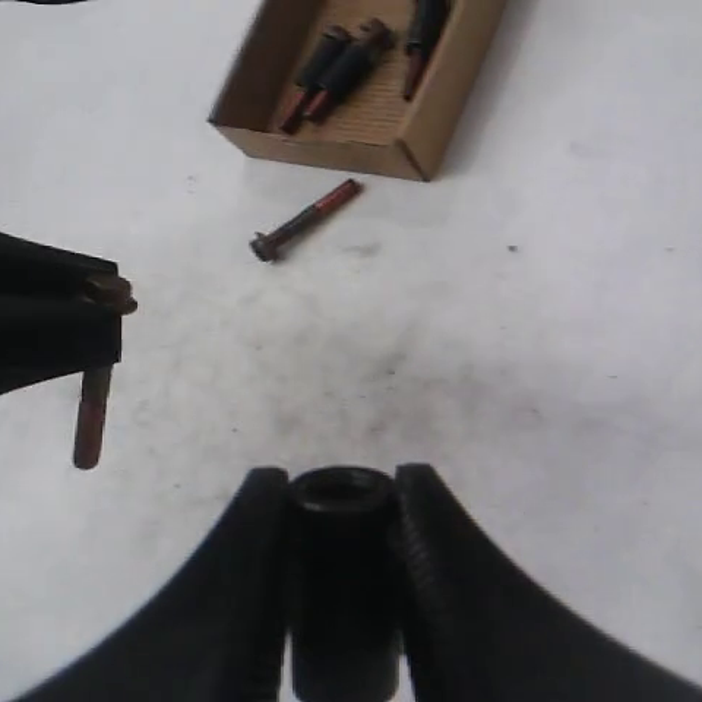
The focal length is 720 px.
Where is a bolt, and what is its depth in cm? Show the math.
Position in the image: (266, 244)
Opposite edges: (254, 254), (356, 195)
Size in pixels = sqrt((356 - 254)^2 + (254 - 195)^2) = 118 px
Actual size ≈ 6.8 cm
Depth = focal length * actual size / size in pixels = 720 * 6.8 / 118 = 41.5 cm
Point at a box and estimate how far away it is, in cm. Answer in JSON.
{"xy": [399, 138], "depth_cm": 36.2}
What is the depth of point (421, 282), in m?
0.37
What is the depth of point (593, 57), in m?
0.36
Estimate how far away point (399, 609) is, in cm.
10.9
